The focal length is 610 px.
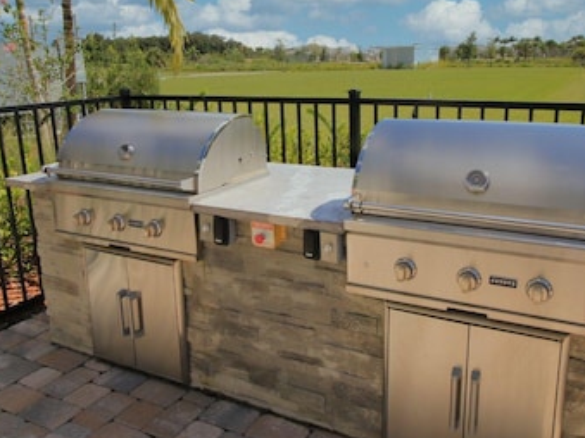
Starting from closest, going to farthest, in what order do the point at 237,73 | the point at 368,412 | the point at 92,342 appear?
the point at 368,412 < the point at 92,342 < the point at 237,73

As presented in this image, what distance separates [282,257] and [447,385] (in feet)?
2.61

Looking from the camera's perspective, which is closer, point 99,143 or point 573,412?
point 573,412

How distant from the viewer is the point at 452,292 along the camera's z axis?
1926mm

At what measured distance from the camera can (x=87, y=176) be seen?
108 inches

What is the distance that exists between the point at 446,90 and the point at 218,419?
78.8 feet

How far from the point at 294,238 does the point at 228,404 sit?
891 mm

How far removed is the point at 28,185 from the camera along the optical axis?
2932 millimetres

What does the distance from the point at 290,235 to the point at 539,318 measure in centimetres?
98

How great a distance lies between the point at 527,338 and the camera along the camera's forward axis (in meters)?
1.92

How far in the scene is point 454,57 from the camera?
31453mm

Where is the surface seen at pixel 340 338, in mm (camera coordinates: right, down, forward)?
(193, 466, 2394)

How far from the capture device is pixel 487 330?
1980 millimetres

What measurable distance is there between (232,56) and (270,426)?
1974 cm

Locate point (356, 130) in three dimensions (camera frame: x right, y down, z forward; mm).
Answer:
(384, -532, 3574)

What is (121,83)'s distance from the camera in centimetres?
1139

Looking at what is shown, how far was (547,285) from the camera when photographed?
1.75 metres

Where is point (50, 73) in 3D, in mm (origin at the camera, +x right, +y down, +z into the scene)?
(-2736, -1670, 7039)

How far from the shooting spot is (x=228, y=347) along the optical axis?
2734mm

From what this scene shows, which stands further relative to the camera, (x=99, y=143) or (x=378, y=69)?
(x=378, y=69)

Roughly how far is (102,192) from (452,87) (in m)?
25.5

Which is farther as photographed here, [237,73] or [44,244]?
[237,73]

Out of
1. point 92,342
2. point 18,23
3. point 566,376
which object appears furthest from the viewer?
point 18,23
